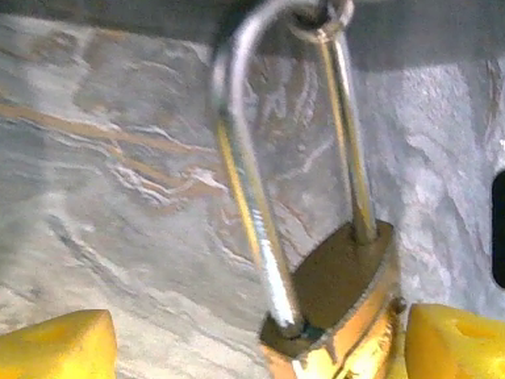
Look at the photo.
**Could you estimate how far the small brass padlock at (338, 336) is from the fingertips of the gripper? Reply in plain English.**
1.8 cm, roughly.

